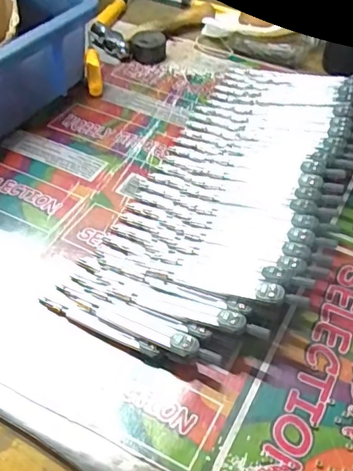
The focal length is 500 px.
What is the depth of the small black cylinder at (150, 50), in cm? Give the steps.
Opposite edges: (129, 48), (166, 48)
Physical size ≈ 4.1 cm
Size in pixels = 166 - 129 = 37 px
Distance from the camera = focal length · physical size / size in pixels = 500 · 4.1 / 37 = 55.4 cm
